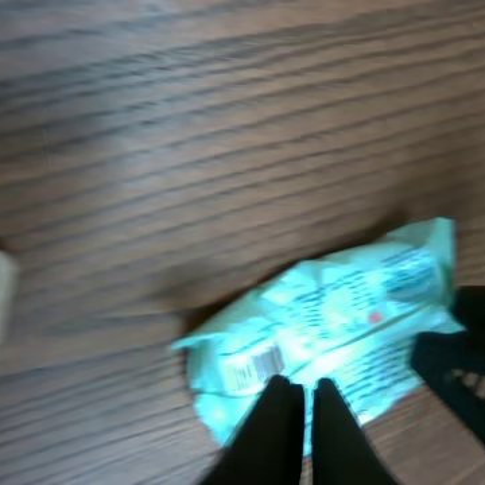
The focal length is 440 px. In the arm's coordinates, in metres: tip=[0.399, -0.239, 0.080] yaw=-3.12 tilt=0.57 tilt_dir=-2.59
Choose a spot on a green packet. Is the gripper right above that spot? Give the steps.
Green packet: at (329, 322)
Spot straight below the gripper: (191, 293)
Gap right in the image: about 0.048 m
Gap up in the image: about -0.011 m
Image right, in the arm's axes = (cos(yaw), sin(yaw)) = (cos(-3.12), sin(-3.12)) = (-1.000, -0.022)
Image up, in the arm's axes = (-sin(yaw), cos(yaw)) = (0.022, -1.000)
Move = gap right * image right + gap up * image up = 0.048 * (-1.000, -0.022) + (-0.011) * (0.022, -1.000) = (-0.048, 0.010) m
New position = tip + move = (0.399, -0.239) + (-0.048, 0.010) = (0.351, -0.229) m
Distance to move = sqrt((-0.048)^2 + 0.010^2) = 0.049 m
Lined up (within 0.02 m)? 0.049 >= 0.02, so no
